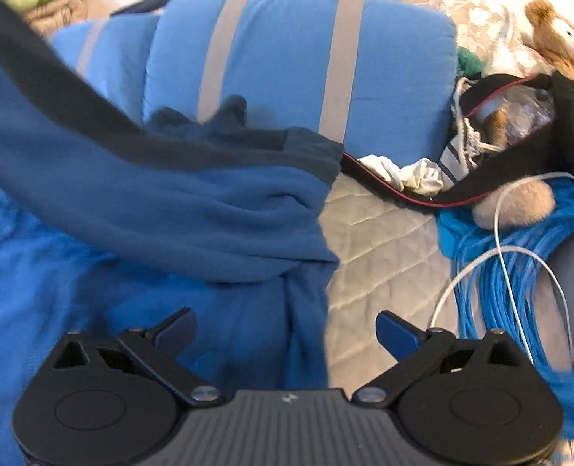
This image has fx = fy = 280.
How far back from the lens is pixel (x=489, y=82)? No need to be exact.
30 cm
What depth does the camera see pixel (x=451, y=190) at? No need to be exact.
36 cm
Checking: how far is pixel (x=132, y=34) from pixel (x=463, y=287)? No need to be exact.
80 cm
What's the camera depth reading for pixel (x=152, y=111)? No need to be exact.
51 cm
